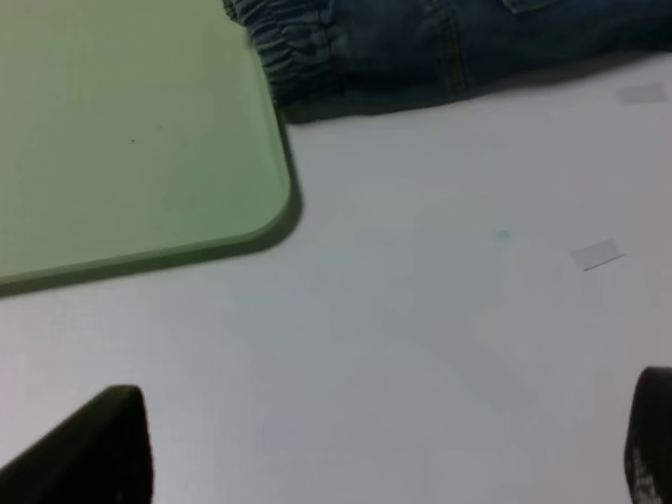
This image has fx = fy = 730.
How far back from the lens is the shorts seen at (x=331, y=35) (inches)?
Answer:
Approximately 16.0 in.
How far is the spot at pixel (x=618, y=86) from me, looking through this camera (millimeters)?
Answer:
Approximately 445 mm.
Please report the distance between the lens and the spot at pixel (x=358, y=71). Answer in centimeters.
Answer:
Approximately 42.2 cm.
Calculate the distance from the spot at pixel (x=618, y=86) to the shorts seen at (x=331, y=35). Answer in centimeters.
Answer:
Approximately 18.1 cm.
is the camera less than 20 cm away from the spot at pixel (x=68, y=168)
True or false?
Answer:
False.
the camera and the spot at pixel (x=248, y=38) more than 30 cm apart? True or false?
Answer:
True.
